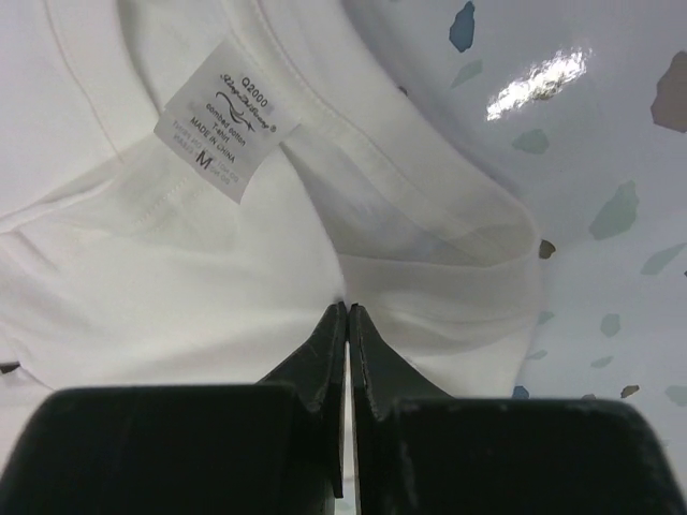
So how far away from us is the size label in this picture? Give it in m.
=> ~0.128m
